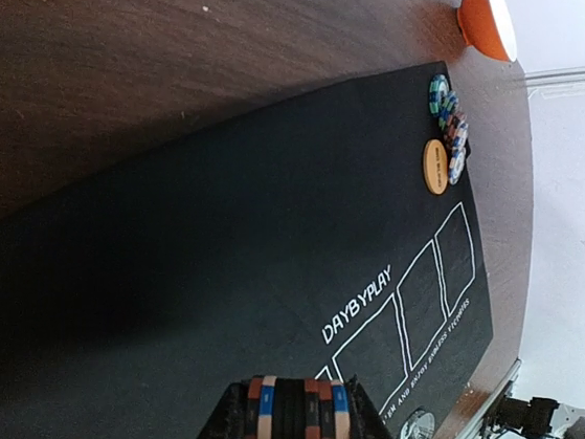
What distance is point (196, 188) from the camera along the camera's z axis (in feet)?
0.463

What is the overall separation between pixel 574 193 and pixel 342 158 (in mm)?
786

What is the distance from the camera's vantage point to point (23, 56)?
0.307 ft

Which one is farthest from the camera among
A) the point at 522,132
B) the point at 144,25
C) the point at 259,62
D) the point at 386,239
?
the point at 522,132

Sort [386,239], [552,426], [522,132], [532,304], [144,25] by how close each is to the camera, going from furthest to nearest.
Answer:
1. [532,304]
2. [522,132]
3. [552,426]
4. [386,239]
5. [144,25]

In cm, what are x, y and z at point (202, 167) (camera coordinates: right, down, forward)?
(-3.8, -2.2, 14.3)

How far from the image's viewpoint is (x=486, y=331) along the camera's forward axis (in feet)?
1.301

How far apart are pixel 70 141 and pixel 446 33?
389 millimetres

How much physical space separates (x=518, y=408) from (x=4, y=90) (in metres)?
0.834

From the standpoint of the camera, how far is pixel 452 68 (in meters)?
0.342

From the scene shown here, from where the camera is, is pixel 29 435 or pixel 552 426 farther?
pixel 552 426

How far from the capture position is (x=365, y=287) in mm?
224

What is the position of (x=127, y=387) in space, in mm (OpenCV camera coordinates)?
(-66, 67, 120)

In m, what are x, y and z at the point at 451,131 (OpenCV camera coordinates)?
(0.146, -0.081, 0.294)

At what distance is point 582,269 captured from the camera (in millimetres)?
627

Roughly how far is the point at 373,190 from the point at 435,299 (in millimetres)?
144

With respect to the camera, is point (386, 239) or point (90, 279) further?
point (386, 239)

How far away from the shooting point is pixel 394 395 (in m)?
0.262

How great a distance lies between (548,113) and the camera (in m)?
0.708

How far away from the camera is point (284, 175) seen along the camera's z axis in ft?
0.569

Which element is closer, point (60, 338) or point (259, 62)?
point (60, 338)

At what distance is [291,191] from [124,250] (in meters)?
0.088

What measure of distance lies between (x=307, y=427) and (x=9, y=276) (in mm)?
104
